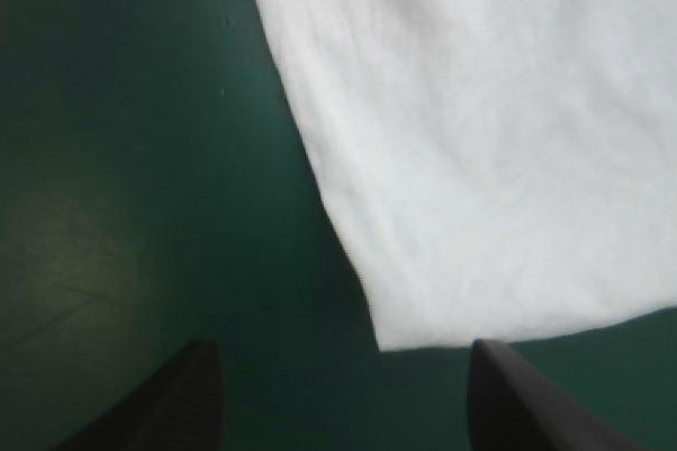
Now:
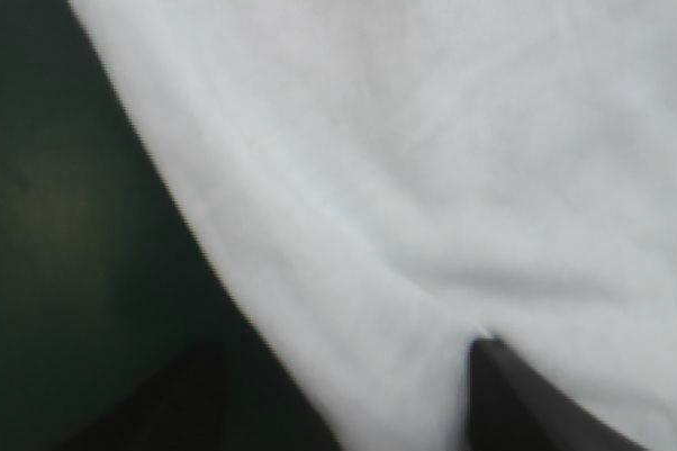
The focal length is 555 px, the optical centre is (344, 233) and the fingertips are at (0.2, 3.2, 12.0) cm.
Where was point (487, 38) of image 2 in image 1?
[492, 72]
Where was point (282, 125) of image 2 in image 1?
[380, 118]
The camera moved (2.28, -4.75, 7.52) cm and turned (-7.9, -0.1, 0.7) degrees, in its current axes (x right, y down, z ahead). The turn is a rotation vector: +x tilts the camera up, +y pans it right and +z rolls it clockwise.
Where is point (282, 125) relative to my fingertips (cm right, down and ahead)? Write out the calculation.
Same point in image 1: (380, 118)
Lens distortion: small
With the camera's turn undone = (380, 118) rotated by (7.9, 0.1, -0.7) degrees = (380, 35)
Parallax in x = 380 - 282 = 98 px
Pixels from centre = 380 - 344 = 36 px
Depth = (focal length · move right - pixels from centre · move ahead) / parallax = (555 · 2.28 - 36 · 7.52) / 98 = (1265.4 - 270.72) / 98 = 994.68 / 98 = 10.1 cm
Right of the camera = (x - centre x) · depth / focal length = (282 - 344) · 10.1 / 555 = -1.1 cm
Down from the camera = (y - centre y) · depth / focal length = (125 - 233) · 10.1 / 555 = -2.0 cm
From the fingertips = (right, down, depth) - fingertips = (-1.1, -2.0, 10.1) - (0.2, 3.2, 12.0) = (-1.3, -5.2, -1.9) cm
Between the fingers? no
